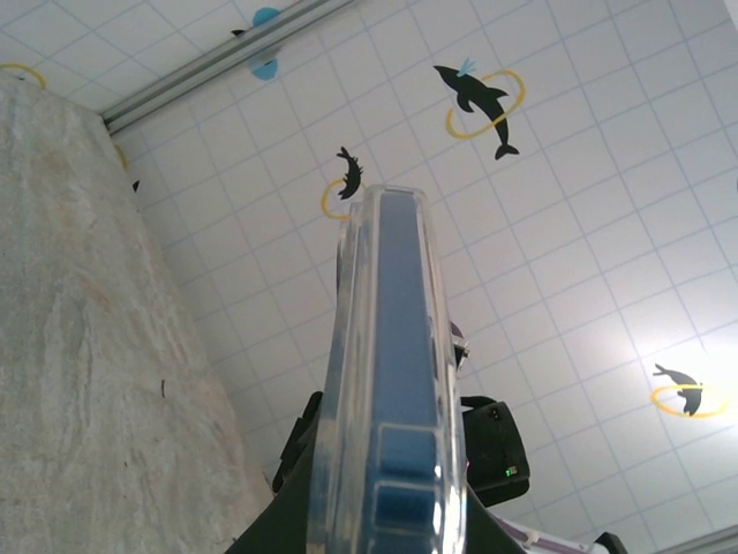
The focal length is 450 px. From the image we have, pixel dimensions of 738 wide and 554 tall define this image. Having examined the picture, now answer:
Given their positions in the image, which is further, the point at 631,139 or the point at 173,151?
the point at 173,151

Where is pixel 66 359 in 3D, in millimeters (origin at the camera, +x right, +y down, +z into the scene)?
(-302, 80, 449)

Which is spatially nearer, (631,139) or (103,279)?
(103,279)

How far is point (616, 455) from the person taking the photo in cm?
72.9

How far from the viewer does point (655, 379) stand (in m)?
0.71

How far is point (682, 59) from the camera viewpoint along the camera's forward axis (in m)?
0.68

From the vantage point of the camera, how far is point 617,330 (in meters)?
0.72

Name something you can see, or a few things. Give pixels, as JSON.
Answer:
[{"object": "clear case", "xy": [344, 346]}]

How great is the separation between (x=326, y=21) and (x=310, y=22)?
2.8cm

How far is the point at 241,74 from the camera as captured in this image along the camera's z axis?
75.1 centimetres

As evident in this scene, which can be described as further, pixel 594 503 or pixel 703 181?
pixel 594 503

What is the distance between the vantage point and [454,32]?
71.3 centimetres

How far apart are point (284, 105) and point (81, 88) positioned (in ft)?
0.99

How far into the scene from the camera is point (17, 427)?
373 mm

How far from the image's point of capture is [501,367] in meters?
0.74

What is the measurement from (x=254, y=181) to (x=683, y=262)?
0.70 m

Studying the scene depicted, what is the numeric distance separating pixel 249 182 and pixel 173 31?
24.1cm

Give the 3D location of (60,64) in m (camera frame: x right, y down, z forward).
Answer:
(-0.418, -0.293, 0.608)
